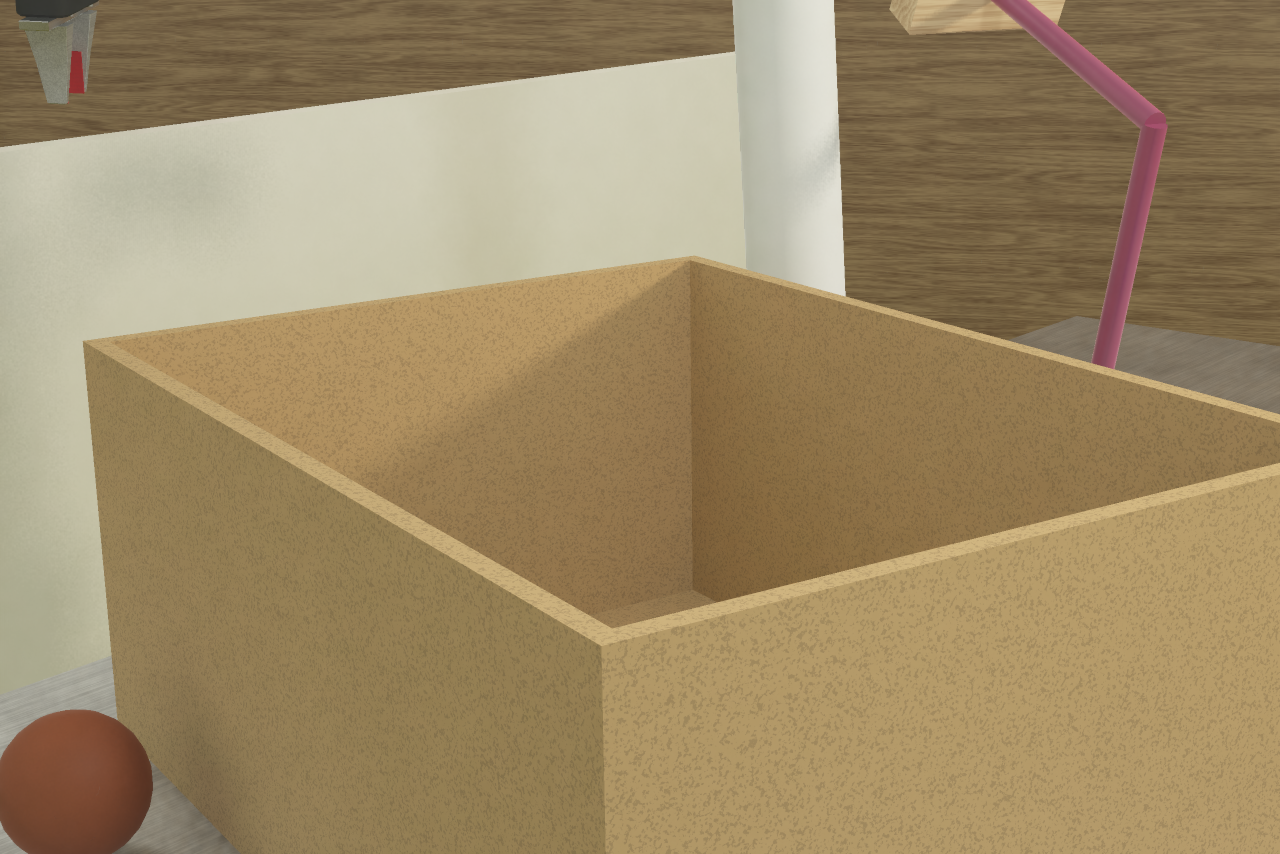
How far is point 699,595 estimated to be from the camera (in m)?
1.003

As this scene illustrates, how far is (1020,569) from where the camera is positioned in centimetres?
57.1

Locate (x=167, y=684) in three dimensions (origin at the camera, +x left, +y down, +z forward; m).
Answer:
(0.186, 0.102, 0.799)

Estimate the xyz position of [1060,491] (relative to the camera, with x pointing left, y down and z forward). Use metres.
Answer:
(-0.161, 0.025, 0.775)

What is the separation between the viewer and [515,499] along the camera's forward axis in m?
0.942

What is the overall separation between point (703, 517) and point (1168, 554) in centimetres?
40.8

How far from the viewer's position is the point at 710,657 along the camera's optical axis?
517 millimetres

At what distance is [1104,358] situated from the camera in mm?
1001

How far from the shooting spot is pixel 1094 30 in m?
3.041

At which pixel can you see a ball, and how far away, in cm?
(74,784), 72.1 cm

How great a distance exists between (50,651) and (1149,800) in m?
0.873

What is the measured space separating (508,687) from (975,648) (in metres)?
0.132

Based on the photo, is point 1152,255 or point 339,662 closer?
point 339,662

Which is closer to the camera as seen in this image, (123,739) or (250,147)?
(123,739)

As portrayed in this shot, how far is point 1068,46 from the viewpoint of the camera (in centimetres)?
100.0

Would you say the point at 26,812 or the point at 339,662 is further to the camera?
the point at 26,812

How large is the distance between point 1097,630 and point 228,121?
2.951ft

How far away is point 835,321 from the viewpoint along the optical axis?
87.7cm
